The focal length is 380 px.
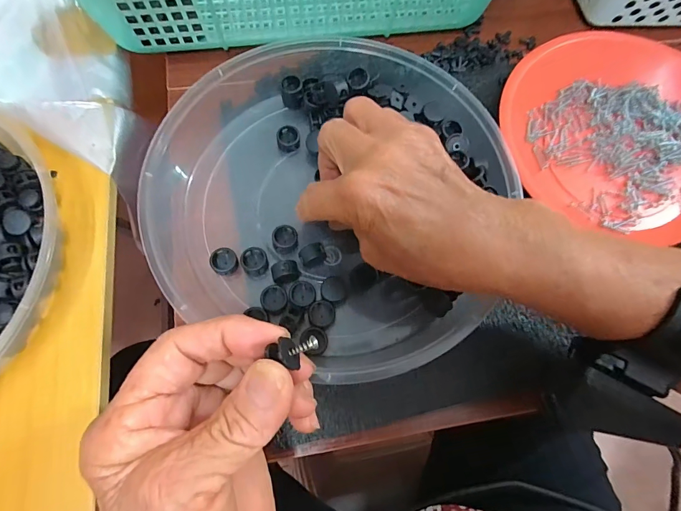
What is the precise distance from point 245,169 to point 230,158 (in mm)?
14

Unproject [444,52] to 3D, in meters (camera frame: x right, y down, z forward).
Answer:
(0.091, -0.177, 0.331)

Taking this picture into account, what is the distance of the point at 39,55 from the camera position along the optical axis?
0.306 m

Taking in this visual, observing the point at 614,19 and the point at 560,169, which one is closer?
the point at 560,169

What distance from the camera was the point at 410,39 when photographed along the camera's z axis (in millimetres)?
340

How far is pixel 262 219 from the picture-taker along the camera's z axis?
0.270m

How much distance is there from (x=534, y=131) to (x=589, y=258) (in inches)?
6.60

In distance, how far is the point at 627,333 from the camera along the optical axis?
173 millimetres

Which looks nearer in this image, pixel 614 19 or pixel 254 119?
pixel 254 119

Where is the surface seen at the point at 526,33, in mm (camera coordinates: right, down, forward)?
(172, -204, 350)

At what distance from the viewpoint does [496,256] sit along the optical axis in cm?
17.1

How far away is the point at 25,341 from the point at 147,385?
0.523 feet

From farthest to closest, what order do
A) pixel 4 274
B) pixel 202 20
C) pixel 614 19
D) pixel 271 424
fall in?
pixel 614 19 > pixel 202 20 > pixel 4 274 > pixel 271 424

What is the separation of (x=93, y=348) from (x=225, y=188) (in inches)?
5.34

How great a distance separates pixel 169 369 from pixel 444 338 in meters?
0.148

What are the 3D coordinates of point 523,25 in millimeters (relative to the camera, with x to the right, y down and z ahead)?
(170, -213, 353)

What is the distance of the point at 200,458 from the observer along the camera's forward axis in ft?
0.431

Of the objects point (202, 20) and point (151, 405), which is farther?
point (202, 20)

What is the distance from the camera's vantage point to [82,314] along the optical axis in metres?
0.249

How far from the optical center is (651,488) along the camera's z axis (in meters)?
0.632

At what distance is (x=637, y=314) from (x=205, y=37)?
343mm

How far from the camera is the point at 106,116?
297 mm

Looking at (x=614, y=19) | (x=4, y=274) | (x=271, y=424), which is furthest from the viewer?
(x=614, y=19)
